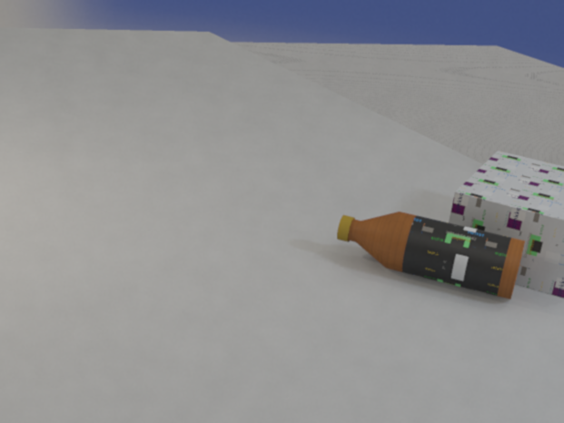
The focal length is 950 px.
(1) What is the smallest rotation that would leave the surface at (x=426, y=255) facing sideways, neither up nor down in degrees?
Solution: 7
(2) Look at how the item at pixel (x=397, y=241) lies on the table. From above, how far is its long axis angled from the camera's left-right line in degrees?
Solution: 19
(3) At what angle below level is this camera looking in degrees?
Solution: 20
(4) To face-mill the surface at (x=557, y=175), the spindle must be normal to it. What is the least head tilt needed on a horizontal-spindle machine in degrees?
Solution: 90
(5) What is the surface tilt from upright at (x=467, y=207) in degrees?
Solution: 0
